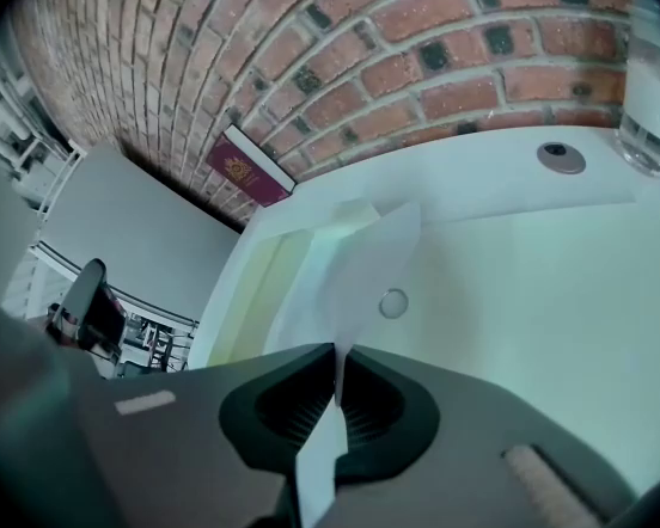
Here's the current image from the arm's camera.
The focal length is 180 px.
Estimate the camera's range to the folder at 268,276. A rough figure will do.
34 cm.
How far is the spot at pixel 356,140 from me, looking through this camera? A rough figure will do.
28 cm.
Judging from the image, how far is the folder at 268,276 from the spot at pixel 422,306? A rough figure will do.
28 cm.
How much farther off is the spot at pixel 486,192 than the spot at pixel 354,356? A rough figure will do.
6 cm.
